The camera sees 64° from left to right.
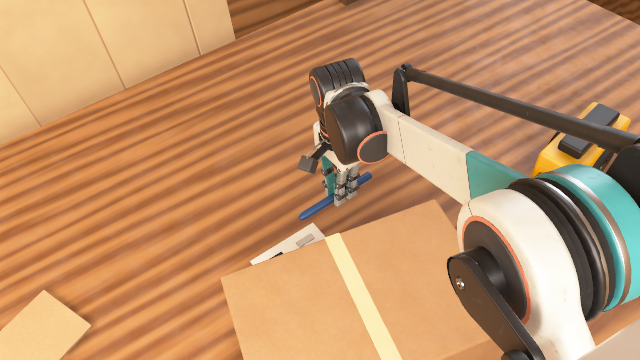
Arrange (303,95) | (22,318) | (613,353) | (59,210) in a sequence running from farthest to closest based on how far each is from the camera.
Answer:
(303,95)
(59,210)
(22,318)
(613,353)

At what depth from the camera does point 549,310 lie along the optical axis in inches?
12.66

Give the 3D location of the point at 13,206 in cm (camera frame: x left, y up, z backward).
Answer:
(72.7, -6.3, -121.0)

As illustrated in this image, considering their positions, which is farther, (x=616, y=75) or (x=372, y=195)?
(x=616, y=75)

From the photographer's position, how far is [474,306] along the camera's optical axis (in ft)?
1.16

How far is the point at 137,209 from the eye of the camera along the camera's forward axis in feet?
3.86

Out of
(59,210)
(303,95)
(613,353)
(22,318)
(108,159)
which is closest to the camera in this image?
(613,353)

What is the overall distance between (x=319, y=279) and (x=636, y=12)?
92.50 inches

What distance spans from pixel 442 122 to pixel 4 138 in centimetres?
138.8

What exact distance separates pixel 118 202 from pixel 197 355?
444 millimetres

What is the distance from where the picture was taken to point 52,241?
44.70 inches

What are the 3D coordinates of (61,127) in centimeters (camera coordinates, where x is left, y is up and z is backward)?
(69.9, 14.2, -137.8)

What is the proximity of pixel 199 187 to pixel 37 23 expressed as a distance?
789 millimetres

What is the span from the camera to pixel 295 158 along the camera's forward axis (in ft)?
4.08

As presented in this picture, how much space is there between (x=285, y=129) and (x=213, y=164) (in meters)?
0.20

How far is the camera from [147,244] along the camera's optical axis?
1.11 metres

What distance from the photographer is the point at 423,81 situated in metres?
0.63

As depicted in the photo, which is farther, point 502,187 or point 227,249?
point 227,249

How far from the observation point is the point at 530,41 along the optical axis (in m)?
1.47

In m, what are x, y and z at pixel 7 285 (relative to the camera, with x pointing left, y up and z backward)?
(0.656, -0.222, -1.070)

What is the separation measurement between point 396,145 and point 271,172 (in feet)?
1.97

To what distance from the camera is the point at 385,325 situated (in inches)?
30.16
